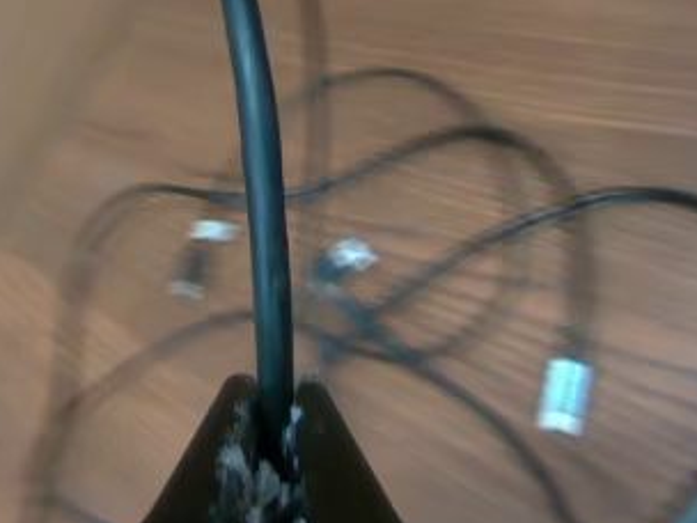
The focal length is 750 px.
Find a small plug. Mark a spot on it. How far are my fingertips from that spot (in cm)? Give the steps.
Where the fingertips would meet: at (276, 415), depth ≈ 9.5 cm
Small plug: at (569, 375), depth ≈ 30.6 cm
Forward = object depth - fingertip depth = 30.6 - 9.5 = 21.1 cm
Right of the fingertips ≈ 11.9 cm
Down from the fingertips ≈ 5.8 cm
Total distance = sqrt(forward^2 + right^2 + down^2) = sqrt(21.1^2 + 11.9^2 + 5.8^2) = 24.9 cm
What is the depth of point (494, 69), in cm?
40.3
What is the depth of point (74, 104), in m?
0.583
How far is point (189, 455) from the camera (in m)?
0.071
